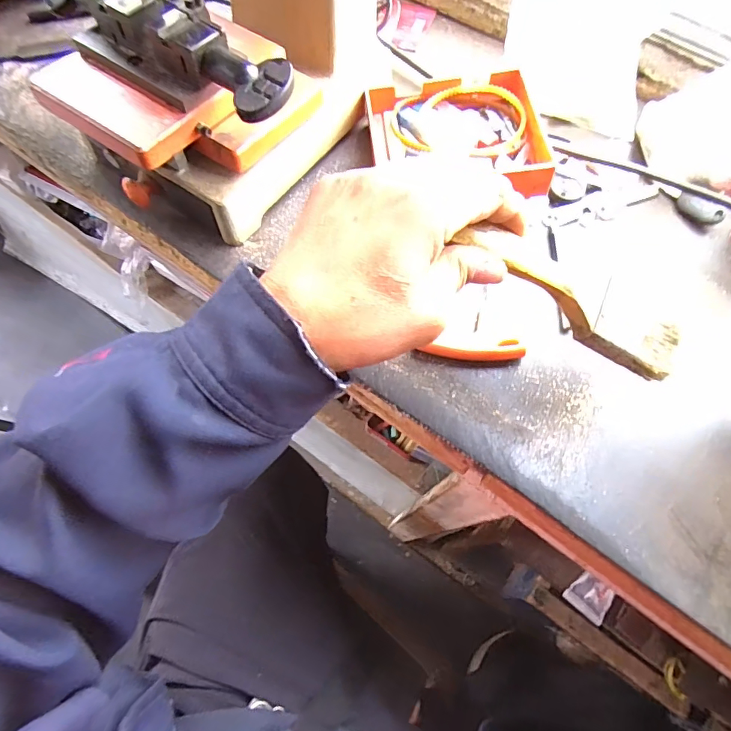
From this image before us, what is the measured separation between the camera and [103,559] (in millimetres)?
207

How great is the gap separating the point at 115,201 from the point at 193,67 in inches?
5.67

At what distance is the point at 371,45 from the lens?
0.390 m

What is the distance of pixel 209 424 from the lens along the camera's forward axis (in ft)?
0.639

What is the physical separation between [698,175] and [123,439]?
45.2 centimetres

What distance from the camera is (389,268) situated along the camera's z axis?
191 mm

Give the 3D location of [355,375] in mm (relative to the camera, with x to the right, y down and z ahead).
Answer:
(-7, 7, 315)

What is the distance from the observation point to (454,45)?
45.6cm

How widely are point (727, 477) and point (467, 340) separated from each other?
188 mm

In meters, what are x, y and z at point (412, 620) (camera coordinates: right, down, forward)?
(0.098, 0.528, 0.955)

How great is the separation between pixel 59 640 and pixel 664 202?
1.629 feet

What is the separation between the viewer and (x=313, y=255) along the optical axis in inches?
7.84

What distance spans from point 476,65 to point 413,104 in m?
0.093

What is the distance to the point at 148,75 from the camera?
0.294 meters

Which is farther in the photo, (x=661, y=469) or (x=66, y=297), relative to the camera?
(x=66, y=297)

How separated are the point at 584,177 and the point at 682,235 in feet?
0.299

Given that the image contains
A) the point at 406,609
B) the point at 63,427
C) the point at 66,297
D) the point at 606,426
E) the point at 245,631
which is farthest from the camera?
the point at 66,297

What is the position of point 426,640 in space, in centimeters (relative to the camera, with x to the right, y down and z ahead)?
(12.3, 56.1, 94.0)

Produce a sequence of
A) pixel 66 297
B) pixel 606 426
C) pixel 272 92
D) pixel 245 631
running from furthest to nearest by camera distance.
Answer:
pixel 66 297 > pixel 245 631 > pixel 606 426 > pixel 272 92

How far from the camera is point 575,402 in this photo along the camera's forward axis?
1.013ft

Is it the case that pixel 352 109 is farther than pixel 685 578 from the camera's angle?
Yes

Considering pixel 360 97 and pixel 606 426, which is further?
pixel 360 97

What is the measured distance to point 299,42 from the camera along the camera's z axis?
371 millimetres
